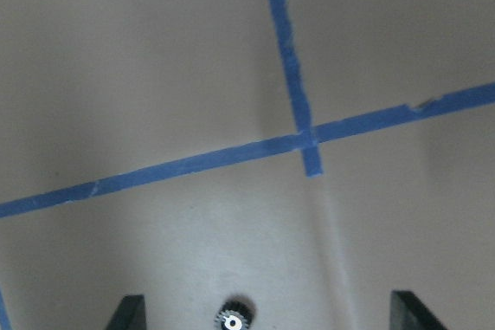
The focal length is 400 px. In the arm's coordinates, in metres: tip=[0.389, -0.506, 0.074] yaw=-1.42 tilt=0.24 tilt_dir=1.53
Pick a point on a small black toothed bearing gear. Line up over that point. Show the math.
Small black toothed bearing gear: at (234, 317)
Going straight down, the gripper lands at: (287, 245)
Offset right in the picture ≈ -0.033 m
Offset up in the picture ≈ -0.047 m
Picture right, in the arm's axes = (cos(yaw), sin(yaw)) = (cos(-1.42), sin(-1.42)) = (0.150, -0.989)
Picture up, in the arm's axes = (-sin(yaw), cos(yaw)) = (0.989, 0.150)
Move = offset right × picture right + offset up × picture up = -0.033 × (0.150, -0.989) + (-0.047) × (0.989, 0.150) = (-0.051, 0.026) m
Target = tip + move = (0.389, -0.506) + (-0.051, 0.026) = (0.338, -0.480) m
Distance to move = √((-0.051)² + 0.026²) = 0.057 m
Already lined up (within 0.02 m)? 0.057 ≥ 0.02, so no
